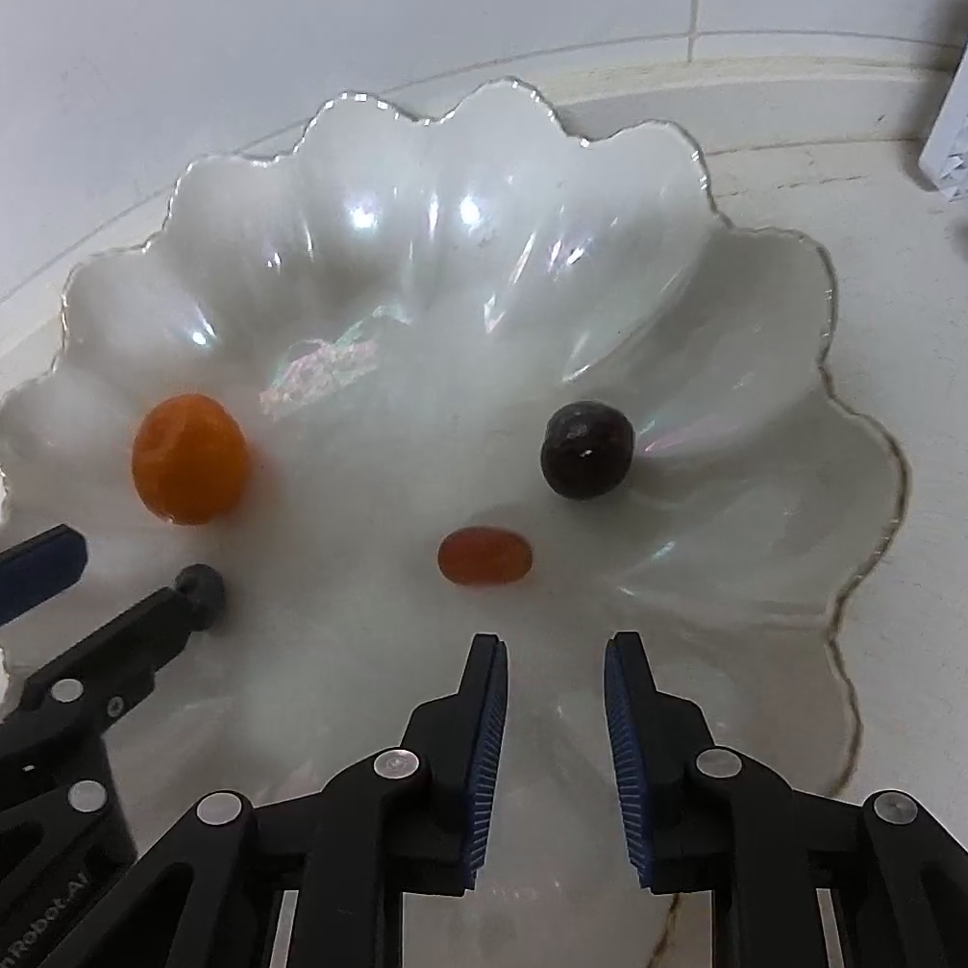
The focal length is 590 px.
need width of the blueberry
My estimate is 26 mm.
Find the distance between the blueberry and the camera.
Maybe 168 mm.
